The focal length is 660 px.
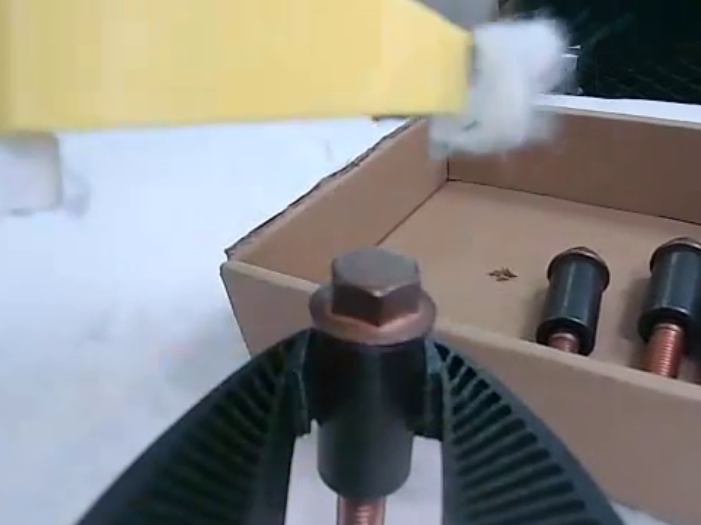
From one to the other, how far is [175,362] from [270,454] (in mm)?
178

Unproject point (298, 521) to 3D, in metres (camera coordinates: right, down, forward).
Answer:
(-0.014, 0.072, 0.182)

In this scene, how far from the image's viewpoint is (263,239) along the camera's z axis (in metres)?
0.216

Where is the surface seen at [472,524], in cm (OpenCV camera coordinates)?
(1.6, 3.4, 8.3)

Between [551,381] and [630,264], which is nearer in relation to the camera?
[551,381]

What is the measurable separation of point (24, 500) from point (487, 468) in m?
0.173

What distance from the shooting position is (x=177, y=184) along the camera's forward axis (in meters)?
0.468

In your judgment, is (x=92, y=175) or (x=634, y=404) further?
(x=92, y=175)

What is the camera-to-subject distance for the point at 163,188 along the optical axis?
0.465 meters

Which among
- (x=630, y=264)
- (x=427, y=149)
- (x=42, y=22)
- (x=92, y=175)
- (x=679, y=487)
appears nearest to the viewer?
(x=42, y=22)

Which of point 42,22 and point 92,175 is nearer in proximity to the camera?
point 42,22

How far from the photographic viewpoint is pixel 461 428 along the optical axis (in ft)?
0.331

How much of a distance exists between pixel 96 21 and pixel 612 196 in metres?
0.240

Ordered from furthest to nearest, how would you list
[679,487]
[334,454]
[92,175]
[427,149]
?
1. [92,175]
2. [427,149]
3. [679,487]
4. [334,454]

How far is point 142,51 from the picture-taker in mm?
79

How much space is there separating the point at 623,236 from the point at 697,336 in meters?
0.076

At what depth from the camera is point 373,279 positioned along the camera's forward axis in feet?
0.361

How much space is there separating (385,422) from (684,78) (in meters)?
0.615

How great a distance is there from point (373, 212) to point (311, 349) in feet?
0.499

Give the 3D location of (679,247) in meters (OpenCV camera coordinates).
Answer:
(0.108, -0.005, 0.211)

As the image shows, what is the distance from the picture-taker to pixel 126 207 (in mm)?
442

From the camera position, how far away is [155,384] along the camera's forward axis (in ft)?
0.836

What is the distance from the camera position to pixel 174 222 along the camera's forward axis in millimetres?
403
